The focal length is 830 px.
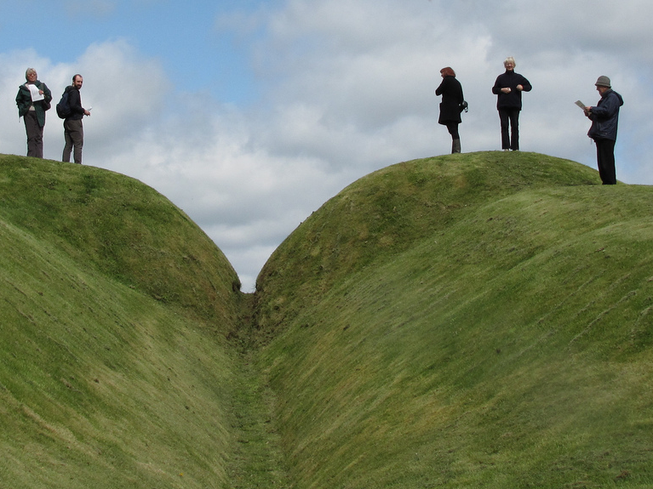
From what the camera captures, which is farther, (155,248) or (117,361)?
(155,248)

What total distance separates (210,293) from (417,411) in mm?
20337

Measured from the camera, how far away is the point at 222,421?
1055 inches

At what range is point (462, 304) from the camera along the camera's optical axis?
960 inches

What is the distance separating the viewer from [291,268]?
40560mm

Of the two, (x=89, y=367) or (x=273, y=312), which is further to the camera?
(x=273, y=312)

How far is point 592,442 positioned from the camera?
15178 mm

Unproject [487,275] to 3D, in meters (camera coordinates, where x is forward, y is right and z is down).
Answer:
(25.52, 4.87, 0.93)

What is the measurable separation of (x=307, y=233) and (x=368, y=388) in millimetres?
19689

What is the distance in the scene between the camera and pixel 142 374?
25.2 meters

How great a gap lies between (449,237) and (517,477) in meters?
18.0

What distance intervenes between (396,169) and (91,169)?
15425 millimetres

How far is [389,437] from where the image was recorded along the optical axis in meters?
19.6

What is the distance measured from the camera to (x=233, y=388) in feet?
102

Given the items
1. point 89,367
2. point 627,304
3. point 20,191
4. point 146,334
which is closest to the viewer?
point 627,304

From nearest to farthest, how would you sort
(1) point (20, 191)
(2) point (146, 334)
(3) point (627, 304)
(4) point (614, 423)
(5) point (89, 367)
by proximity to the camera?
(4) point (614, 423) → (3) point (627, 304) → (5) point (89, 367) → (2) point (146, 334) → (1) point (20, 191)

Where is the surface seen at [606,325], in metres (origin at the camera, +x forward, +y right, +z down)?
(18.64, 6.14, 1.78)

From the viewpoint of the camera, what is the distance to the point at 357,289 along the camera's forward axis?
33858 mm

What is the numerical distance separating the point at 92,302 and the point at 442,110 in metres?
19.7

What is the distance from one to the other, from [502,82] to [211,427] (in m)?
20.5

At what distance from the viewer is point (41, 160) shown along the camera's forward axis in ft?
129

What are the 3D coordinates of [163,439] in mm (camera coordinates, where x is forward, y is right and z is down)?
(21513, -4257, 5081)

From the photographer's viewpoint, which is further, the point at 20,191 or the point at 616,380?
the point at 20,191
